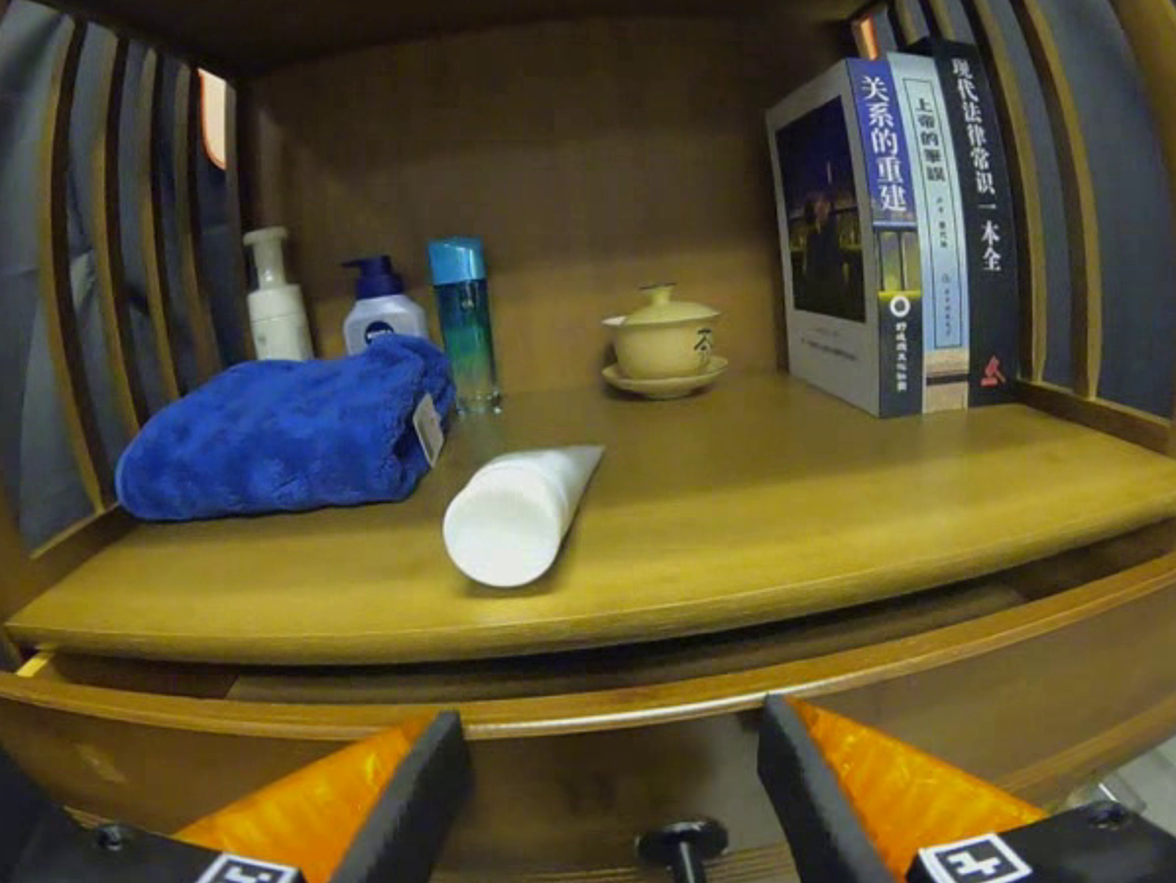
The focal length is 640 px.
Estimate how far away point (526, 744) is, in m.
0.138
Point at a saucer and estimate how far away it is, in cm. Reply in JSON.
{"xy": [677, 386], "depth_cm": 46.4}
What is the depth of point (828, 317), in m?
0.429
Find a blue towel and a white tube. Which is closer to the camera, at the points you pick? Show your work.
Blue towel: pixel (284, 441), depth ≈ 29.4 cm
White tube: pixel (512, 510), depth ≈ 21.3 cm
Comparison: 21.3 < 29.4
Closer to the camera: white tube
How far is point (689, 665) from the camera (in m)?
0.202
